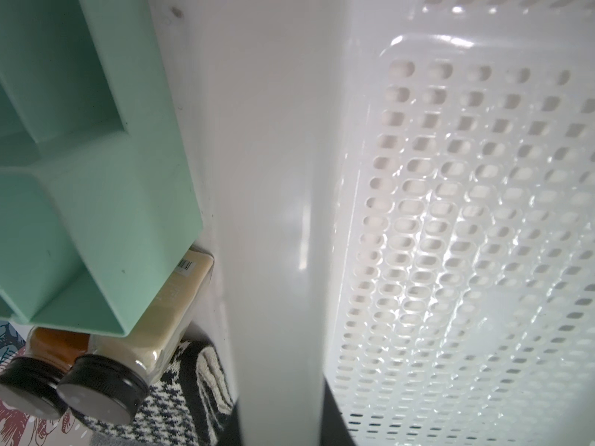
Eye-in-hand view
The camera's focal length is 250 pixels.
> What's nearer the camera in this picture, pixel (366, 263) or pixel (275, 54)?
pixel (275, 54)
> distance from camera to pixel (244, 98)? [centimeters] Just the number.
13.7
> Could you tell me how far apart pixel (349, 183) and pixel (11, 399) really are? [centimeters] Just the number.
22.7
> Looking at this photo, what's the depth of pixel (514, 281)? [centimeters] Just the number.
17.8
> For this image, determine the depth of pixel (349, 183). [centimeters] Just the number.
15.3
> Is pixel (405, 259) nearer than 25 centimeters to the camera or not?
yep
